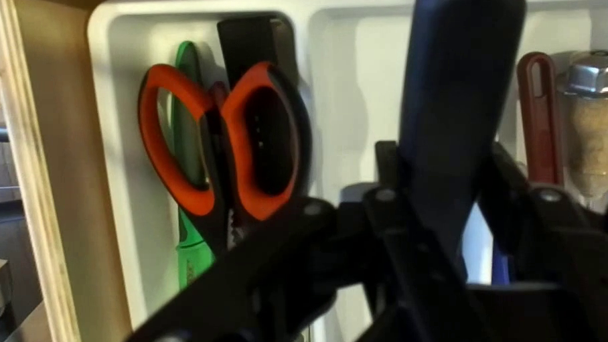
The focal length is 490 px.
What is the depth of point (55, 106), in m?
0.206
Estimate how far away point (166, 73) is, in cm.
23.6
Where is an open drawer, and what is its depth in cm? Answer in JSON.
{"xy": [71, 145], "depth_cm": 21.6}
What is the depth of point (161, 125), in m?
0.257
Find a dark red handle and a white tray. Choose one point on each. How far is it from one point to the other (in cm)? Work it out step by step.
Dark red handle: at (540, 126), depth ~ 26.1 cm
White tray: at (355, 1), depth ~ 22.7 cm
Offset in the image plane ~ 11.5 cm
Depth offset = 26.1 - 22.7 = 3.4 cm
Total distance = sqrt(offset in the image plane**2 + depth offset**2) = sqrt(11.5**2 + 3.4**2) = 12.0 cm
